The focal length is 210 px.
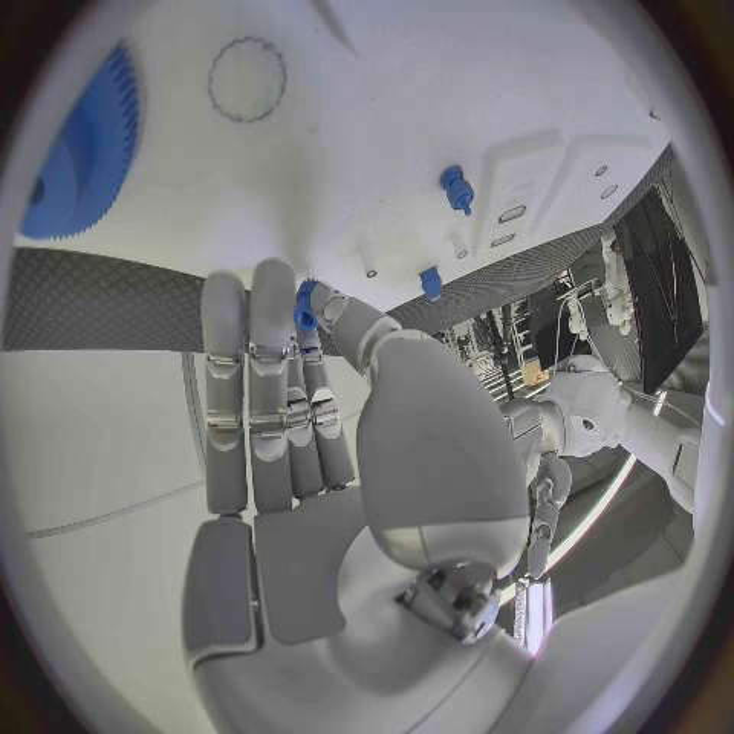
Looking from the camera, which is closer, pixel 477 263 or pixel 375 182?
pixel 375 182

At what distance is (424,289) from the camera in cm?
19.8

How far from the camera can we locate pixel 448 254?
176mm

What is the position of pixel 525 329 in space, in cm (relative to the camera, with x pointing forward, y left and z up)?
(313.3, -311.5, 57.7)

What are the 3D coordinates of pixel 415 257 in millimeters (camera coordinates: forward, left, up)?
(168, -48, 78)

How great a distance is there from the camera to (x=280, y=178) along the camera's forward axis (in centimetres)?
7.0

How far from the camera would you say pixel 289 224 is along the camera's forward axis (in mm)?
95

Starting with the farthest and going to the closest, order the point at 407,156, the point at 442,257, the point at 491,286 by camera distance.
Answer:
the point at 491,286
the point at 442,257
the point at 407,156

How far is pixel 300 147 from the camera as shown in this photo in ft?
0.198

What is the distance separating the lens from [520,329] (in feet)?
10.518

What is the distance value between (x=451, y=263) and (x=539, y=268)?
0.250 m

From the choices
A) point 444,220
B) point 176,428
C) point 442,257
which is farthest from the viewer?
point 176,428

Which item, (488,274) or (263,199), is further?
(488,274)

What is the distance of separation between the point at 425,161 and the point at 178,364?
0.974 metres

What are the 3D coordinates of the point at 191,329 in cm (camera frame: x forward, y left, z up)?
(14.8, 15.2, 2.8)

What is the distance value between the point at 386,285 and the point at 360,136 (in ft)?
0.473

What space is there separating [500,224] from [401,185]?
9.9 cm

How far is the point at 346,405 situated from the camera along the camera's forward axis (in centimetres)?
129.3

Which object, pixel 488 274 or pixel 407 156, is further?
pixel 488 274

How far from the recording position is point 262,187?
7.0 centimetres

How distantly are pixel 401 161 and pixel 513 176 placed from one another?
0.074m

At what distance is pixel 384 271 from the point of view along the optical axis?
17.7 centimetres

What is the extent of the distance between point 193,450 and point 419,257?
94.7 centimetres
